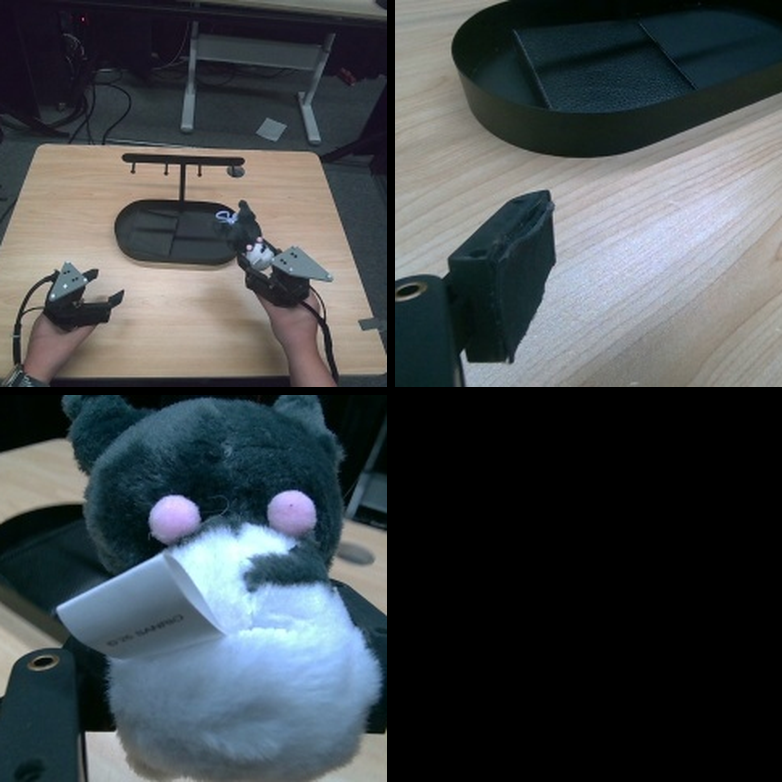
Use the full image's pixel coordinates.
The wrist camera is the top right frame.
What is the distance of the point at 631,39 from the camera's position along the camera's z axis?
250 millimetres

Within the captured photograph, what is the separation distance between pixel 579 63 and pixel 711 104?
89 millimetres

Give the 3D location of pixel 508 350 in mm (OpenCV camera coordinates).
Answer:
(-15, 31, 71)

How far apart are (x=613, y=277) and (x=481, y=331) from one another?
0.276ft

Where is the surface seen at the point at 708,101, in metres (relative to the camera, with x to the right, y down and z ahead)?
(0.072, -0.056, 0.202)

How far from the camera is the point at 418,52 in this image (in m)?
0.273

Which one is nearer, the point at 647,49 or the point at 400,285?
the point at 400,285

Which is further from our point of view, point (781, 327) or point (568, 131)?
point (568, 131)

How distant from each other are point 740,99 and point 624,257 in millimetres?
139

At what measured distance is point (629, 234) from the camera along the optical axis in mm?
162

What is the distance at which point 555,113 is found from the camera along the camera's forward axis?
17.6cm

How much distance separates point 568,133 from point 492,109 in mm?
44

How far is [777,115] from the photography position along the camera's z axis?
223 mm

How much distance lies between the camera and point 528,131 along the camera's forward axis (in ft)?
0.623

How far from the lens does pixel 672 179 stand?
18.4 cm

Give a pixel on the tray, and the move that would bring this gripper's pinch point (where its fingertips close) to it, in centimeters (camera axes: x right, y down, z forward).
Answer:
(541,128), offset (-5.1, -4.0, 7.6)

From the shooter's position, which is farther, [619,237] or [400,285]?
[619,237]

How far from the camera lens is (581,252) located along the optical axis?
0.515 ft
